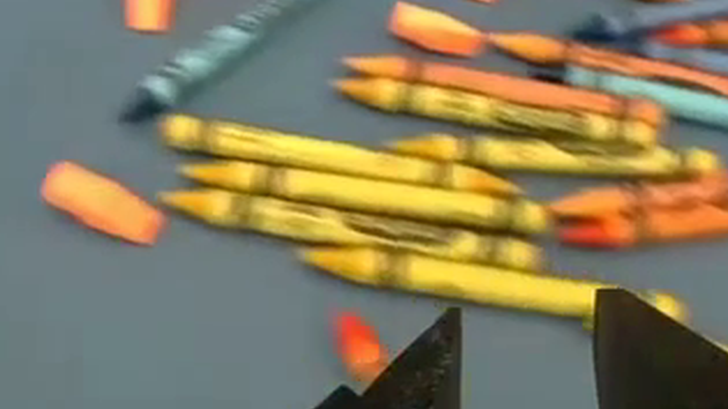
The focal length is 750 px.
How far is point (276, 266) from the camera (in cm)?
17.8
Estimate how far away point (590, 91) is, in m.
0.222
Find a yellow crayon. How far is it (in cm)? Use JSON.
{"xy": [241, 142], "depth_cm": 19.1}
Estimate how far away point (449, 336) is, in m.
0.088
